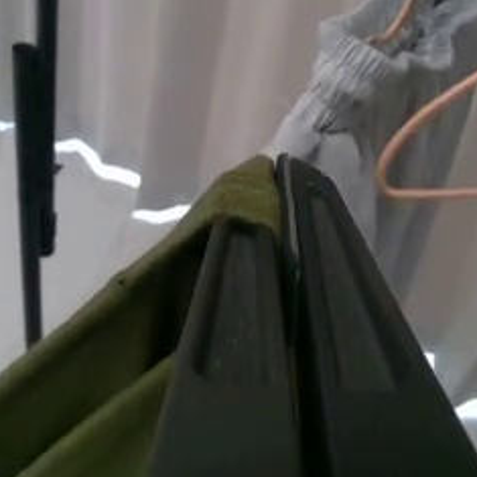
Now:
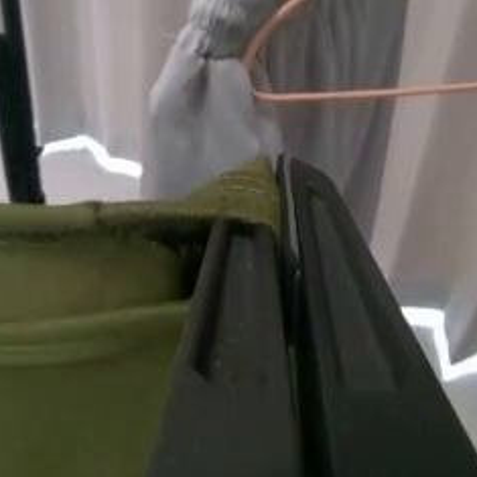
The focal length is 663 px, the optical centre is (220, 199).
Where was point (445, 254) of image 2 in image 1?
[447, 296]
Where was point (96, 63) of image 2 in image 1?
[100, 67]
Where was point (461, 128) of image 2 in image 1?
out of view
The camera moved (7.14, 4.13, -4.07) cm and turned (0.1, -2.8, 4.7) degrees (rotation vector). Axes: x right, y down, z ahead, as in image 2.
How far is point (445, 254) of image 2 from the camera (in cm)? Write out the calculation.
In image 1: (447, 296)
Lens distortion: small
With the camera's turn undone = (447, 296) rotated by (-0.1, 2.8, -4.7) degrees = (491, 278)
Disparity in x = 491 - 445 = 46 px
Pixels from centre = 491 - 220 = 271 px
Depth = (focal length * move right - pixels from centre * move ahead) / disparity = (663 * 7.14 - 271 * (-4.07)) / 46 = (4733.82 - (-1102.97)) / 46 = 5836.79 / 46 = 126.9 cm
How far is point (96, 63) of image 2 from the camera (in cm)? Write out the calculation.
In image 1: (100, 67)
Lens distortion: small
With the camera's turn undone = (100, 67) rotated by (-0.1, 2.8, -4.7) degrees = (123, 78)
Disparity in x = 123 - 96 = 27 px
Pixels from centre = 123 - 220 = -97 px
Depth = (focal length * move right - pixels from centre * move ahead) / disparity = (663 * 7.14 - (-97) * (-4.07)) / 27 = (4733.82 - 394.79) / 27 = 4339.03 / 27 = 160.7 cm
